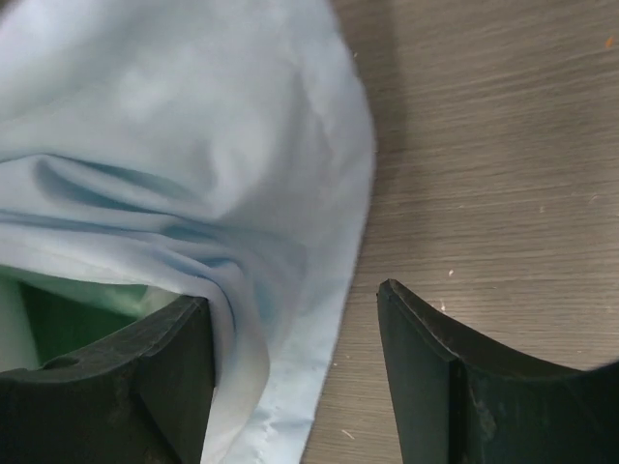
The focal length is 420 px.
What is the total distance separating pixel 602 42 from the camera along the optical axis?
8.65 inches

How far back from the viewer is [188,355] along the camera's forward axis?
0.333ft

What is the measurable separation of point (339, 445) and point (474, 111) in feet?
0.792

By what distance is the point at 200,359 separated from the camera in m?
0.114

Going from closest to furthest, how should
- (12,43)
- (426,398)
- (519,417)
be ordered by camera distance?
(519,417) → (426,398) → (12,43)

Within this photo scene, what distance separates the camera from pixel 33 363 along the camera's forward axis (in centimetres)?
17.2

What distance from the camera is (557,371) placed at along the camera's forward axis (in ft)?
0.239

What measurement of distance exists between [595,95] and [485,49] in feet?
0.209

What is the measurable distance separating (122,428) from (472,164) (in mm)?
234

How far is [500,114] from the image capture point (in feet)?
0.793

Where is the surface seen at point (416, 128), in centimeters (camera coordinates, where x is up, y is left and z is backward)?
(6.5, -6.7, -26.1)

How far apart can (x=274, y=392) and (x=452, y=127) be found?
207mm

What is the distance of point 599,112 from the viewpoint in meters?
0.223

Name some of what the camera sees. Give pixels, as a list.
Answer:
- blue cloth [194,175]

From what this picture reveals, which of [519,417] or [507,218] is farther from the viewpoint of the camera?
[507,218]

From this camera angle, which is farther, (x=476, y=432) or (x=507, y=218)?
(x=507, y=218)

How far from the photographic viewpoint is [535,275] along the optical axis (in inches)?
9.44

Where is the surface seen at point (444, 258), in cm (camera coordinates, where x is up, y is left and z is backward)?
(-1.7, -8.4, -25.9)
